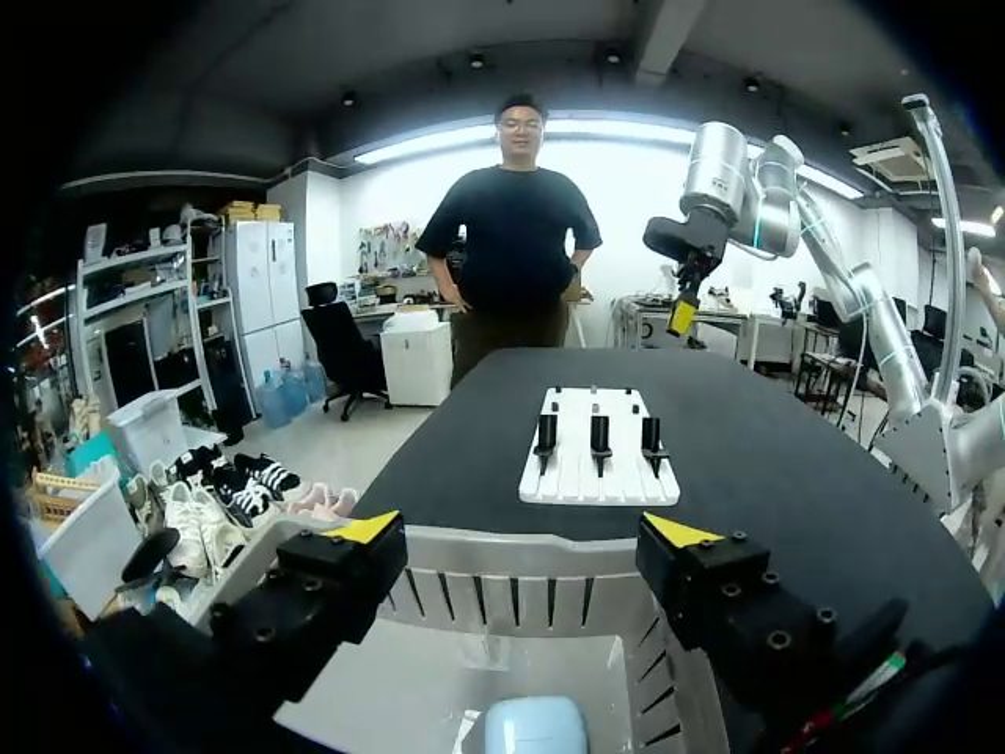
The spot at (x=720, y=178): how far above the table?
Roughly 0.364 meters.
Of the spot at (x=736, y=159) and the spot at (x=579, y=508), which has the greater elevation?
The spot at (x=736, y=159).
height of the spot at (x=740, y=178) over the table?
Roughly 0.374 meters.
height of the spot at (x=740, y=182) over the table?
Roughly 0.367 meters.
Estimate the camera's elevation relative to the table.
Roughly 0.205 meters.
